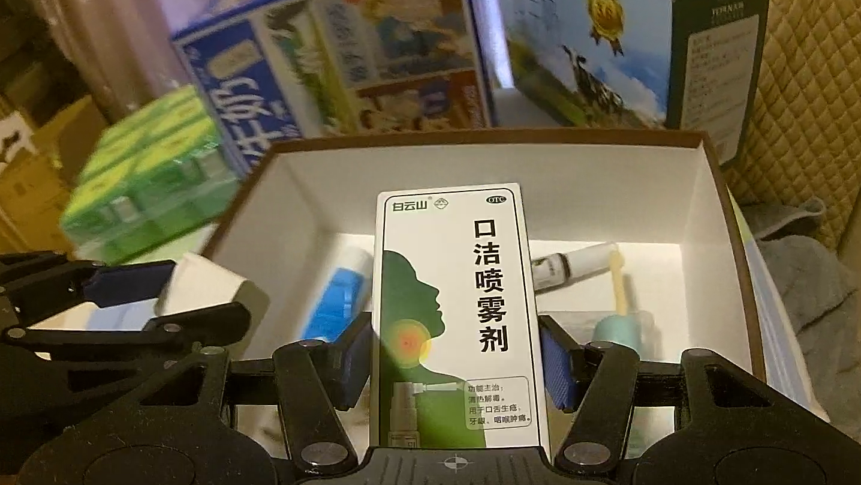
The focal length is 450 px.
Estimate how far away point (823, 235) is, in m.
0.586
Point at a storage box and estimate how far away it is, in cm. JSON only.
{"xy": [487, 141], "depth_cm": 31.2}
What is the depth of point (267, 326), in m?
0.349
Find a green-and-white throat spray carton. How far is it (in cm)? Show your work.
Location: (457, 312)
Edge pixels: (372, 318), (536, 318)
Apparent size = 536 - 372 = 164 px
Actual size ≈ 4.9 cm
Distance = focal length · actual size / apparent size = 450 · 4.9 / 164 = 13.4 cm
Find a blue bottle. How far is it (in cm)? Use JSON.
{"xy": [337, 306], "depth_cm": 34.8}
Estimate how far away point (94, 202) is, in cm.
41.4
